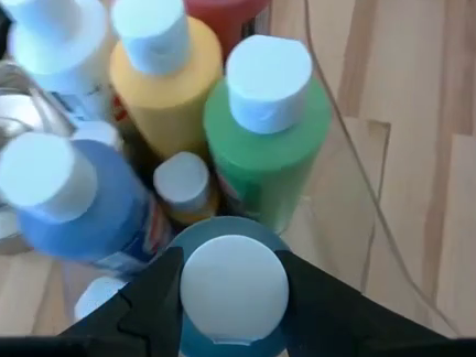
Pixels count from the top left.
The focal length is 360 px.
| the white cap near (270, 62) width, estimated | 2.6 cm |
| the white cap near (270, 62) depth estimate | 11.7 cm |
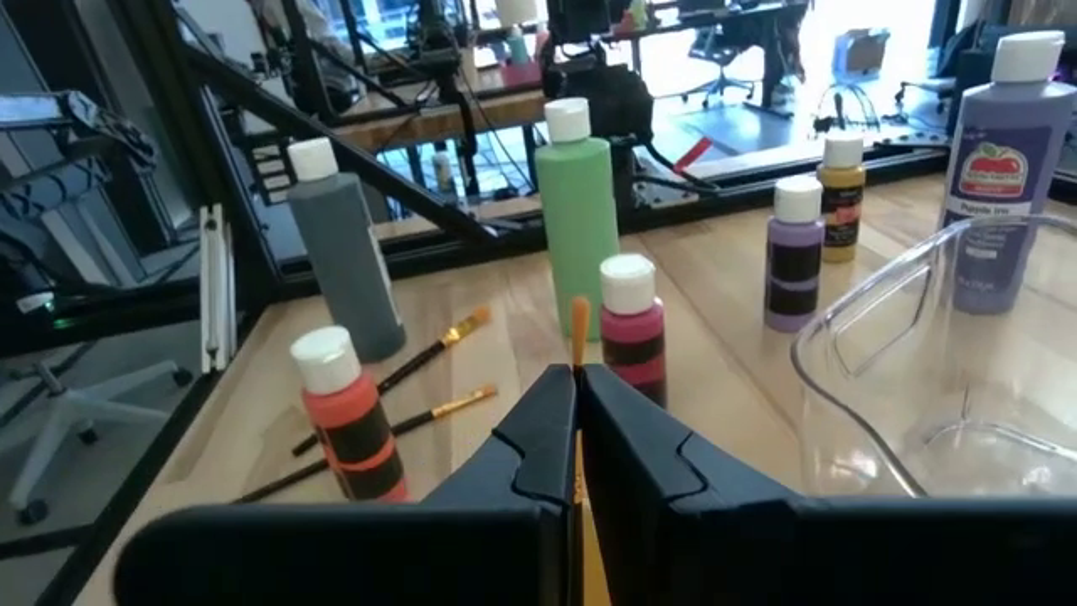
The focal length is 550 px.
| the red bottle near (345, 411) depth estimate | 25.6 cm |
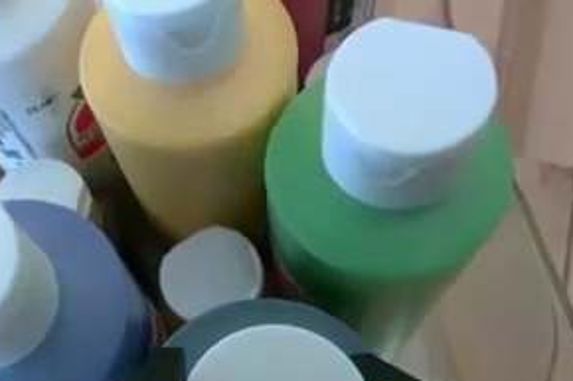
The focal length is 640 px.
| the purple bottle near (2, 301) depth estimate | 10.0 cm |
